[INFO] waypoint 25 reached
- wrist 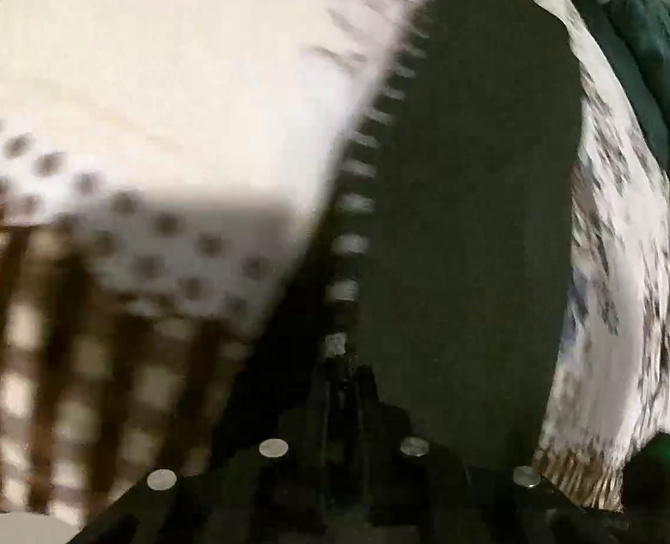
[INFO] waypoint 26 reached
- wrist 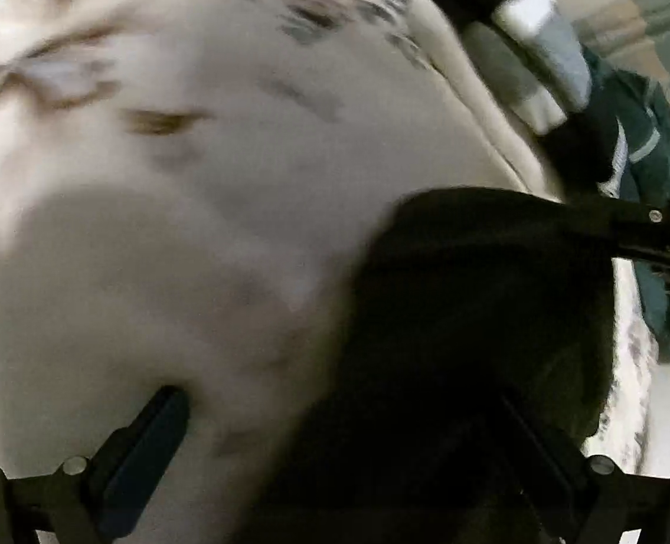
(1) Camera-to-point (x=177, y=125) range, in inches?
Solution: About 5.0 in.
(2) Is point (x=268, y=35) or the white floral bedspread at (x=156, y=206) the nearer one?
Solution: It's the white floral bedspread at (x=156, y=206).
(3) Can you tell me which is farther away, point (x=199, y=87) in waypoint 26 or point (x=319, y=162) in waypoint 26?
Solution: Point (x=319, y=162) in waypoint 26 is more distant.
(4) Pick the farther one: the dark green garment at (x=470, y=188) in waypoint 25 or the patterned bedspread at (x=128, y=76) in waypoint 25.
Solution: The dark green garment, I'd say.
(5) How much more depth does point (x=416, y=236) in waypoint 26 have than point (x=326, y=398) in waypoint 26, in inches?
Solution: Around 0.9 in deeper.
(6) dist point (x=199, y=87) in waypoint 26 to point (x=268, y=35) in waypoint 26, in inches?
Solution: Just about 2.2 in.
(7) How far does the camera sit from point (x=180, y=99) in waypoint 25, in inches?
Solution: Depth: 5.7 in.
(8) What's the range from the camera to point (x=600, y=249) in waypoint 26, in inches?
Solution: Roughly 5.2 in.
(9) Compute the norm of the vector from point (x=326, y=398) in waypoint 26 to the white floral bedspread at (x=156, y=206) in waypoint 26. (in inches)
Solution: 3.9 in
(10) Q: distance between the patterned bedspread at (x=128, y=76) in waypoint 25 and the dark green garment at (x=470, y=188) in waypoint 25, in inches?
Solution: I get 8.8 in.
